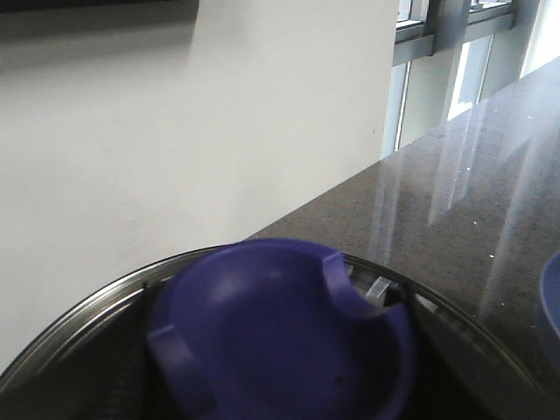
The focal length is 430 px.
What's the camera depth reading for the spot at pixel (237, 40)? Tell me briefly. That's 44.0 centimetres.
Please determine how far apart the spot at pixel (237, 40) and the spot at pixel (101, 200) are. Tell me briefly. Close to 20.6 centimetres.
What is the direct line distance between the spot at pixel (519, 252) and the spot at pixel (283, 310)? Tell me briefly. That's roughly 53.6 centimetres.
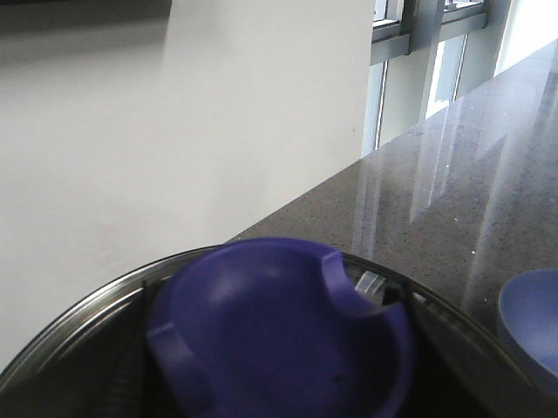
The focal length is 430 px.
What's the camera depth reading for the spot at pixel (486, 257)? Tell me briefly. That's 53.0 centimetres.
Please determine how far apart the spot at pixel (486, 257) and the spot at pixel (78, 256) are. Tell me briefly. Close to 45.5 centimetres.
What is the direct line distance between the spot at pixel (224, 239) and the spot at pixel (482, 380)? Tell me briefly. That's roughly 47.9 centimetres.
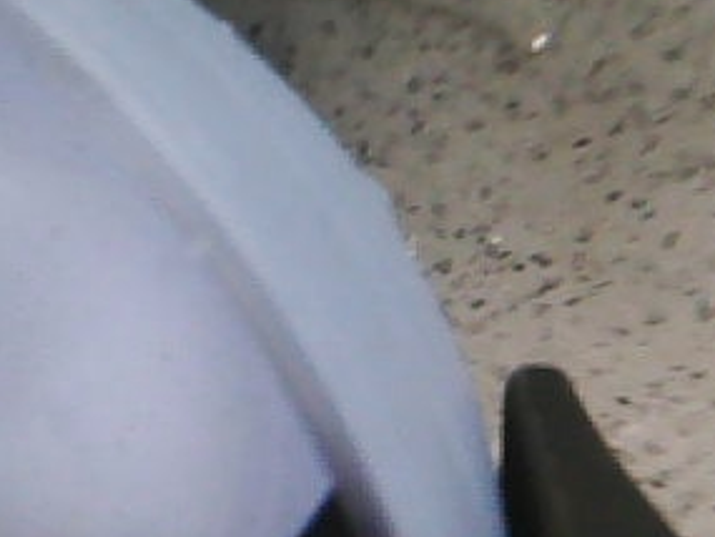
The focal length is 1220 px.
What's the camera depth reading for the spot at pixel (302, 473)? Tell me briefly. That's 13.8 centimetres.
Please determine how far apart the spot at pixel (455, 99) and the spot at pixel (487, 483) are. Tell me briefly. Close to 10.5 centimetres.
What is the direct line distance between the spot at pixel (329, 43) and the spot at pixel (605, 360)? Tell me briefly. That's roughly 6.7 centimetres.
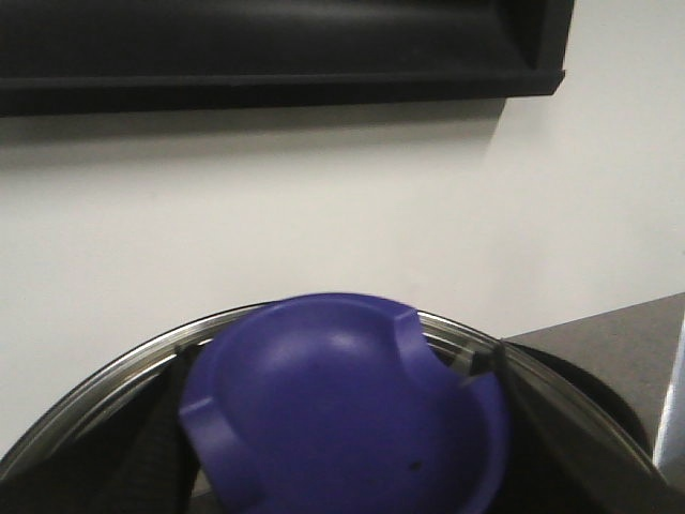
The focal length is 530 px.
What's the camera depth reading for the spot at pixel (230, 396)? Tell me briefly. That's 9.4 centimetres.
Please determine how far apart the spot at pixel (346, 237) and the spot at pixel (4, 36) are. Tell me briefly. Close to 31.3 centimetres.
What is the direct line distance between the spot at pixel (230, 396) and the spot at pixel (341, 237)? Tell me briefly. That's roughly 42.9 centimetres.
